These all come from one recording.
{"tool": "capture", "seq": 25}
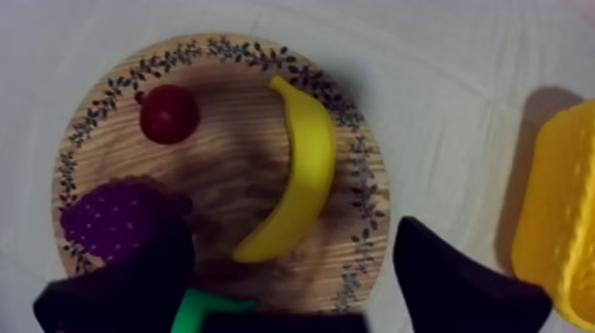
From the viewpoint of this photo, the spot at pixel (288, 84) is 26.1 cm away.
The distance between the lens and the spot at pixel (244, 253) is 25.6 cm.
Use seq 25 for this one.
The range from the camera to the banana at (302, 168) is 24.7 cm.
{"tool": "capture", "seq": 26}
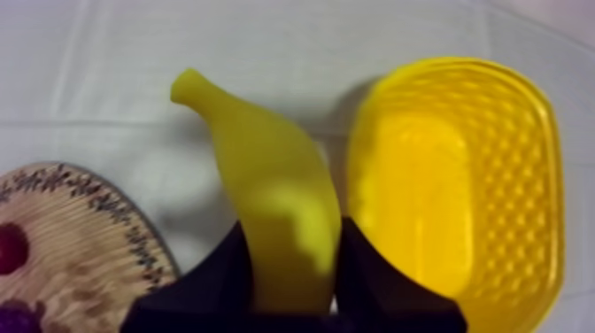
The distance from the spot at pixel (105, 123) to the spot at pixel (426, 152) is 30.4 cm.
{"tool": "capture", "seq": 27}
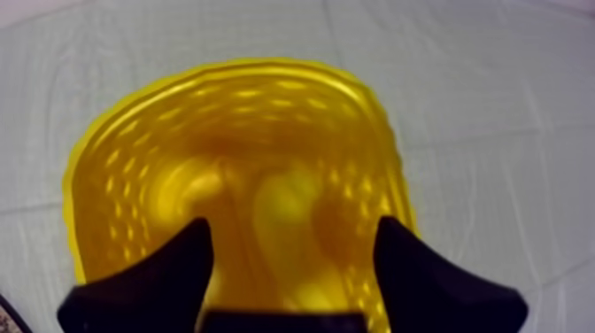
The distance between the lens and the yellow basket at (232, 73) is 18.2 cm.
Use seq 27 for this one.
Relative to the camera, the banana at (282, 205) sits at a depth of 25.3 cm.
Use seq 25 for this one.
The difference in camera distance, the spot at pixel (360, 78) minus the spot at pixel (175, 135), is 4.3 cm.
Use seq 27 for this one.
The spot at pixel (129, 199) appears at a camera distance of 20.0 cm.
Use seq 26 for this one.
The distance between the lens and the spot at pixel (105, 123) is 27.8 cm.
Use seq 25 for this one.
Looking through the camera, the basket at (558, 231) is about 21.7 cm away.
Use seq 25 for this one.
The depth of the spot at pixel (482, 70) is 30.1 cm.
